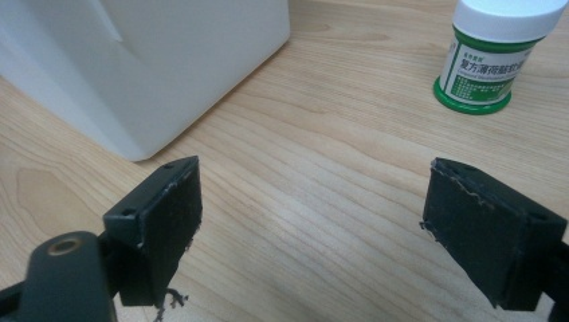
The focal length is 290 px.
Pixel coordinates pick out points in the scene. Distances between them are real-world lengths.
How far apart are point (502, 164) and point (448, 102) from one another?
0.144 feet

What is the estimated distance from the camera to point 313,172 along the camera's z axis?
0.15 meters

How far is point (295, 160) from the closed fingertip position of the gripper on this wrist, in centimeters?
4.5

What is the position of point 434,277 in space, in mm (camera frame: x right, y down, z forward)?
(57, 45, 111)

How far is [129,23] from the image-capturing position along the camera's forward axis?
12.7cm

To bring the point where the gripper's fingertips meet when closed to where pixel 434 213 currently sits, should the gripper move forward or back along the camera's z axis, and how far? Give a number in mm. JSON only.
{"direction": "back", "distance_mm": 22}

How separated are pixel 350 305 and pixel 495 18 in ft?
0.43

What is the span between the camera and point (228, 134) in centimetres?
17.7

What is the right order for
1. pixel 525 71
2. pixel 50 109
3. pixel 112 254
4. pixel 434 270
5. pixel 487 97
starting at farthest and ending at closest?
pixel 50 109 → pixel 525 71 → pixel 487 97 → pixel 434 270 → pixel 112 254

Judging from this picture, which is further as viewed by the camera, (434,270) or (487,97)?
(487,97)

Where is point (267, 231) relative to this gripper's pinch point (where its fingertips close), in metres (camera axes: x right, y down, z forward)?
(-0.016, 0.026, 0.020)

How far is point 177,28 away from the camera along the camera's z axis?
5.78 inches

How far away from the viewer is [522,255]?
6.2cm

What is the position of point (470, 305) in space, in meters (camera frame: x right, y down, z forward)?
(0.066, 0.052, 0.103)

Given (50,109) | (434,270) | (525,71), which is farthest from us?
(50,109)

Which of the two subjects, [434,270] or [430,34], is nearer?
[434,270]

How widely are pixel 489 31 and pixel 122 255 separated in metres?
0.16

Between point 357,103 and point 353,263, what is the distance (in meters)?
0.10

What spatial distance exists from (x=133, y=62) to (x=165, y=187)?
90 millimetres

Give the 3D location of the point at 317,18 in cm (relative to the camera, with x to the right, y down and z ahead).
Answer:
(3.0, -12.6, 25.7)

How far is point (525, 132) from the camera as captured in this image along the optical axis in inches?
5.79

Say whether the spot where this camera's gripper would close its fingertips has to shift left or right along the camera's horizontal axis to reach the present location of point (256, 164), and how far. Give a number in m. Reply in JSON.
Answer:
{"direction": "left", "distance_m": 0.024}

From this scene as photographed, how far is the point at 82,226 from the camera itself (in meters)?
0.15

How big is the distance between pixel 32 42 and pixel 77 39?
0.045 feet

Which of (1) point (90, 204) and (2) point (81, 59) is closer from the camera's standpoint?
(2) point (81, 59)

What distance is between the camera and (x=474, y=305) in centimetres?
10.3

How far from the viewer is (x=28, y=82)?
15.8 cm
